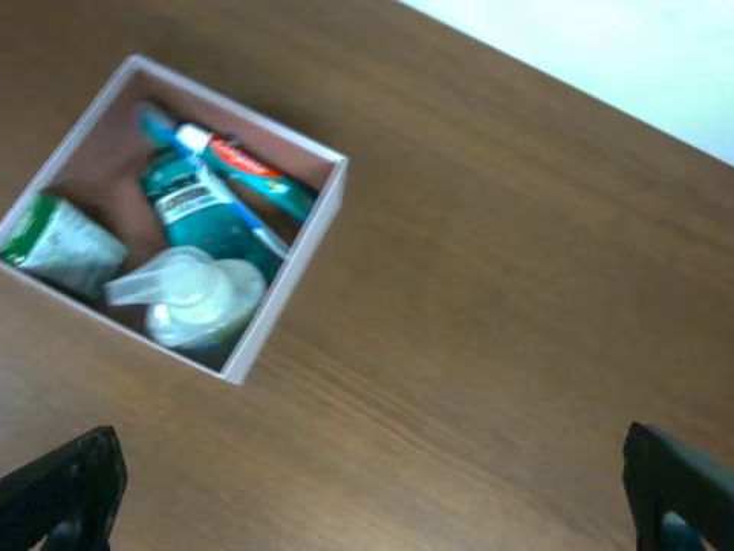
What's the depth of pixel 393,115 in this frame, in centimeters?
~51.0 centimeters.
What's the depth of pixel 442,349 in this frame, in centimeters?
~45.0 centimeters.
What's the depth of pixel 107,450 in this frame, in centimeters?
~9.0 centimeters.
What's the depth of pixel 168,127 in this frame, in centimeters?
~42.2 centimeters.
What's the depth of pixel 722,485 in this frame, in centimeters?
~7.0 centimeters.
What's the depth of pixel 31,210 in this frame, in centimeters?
~35.3 centimeters.
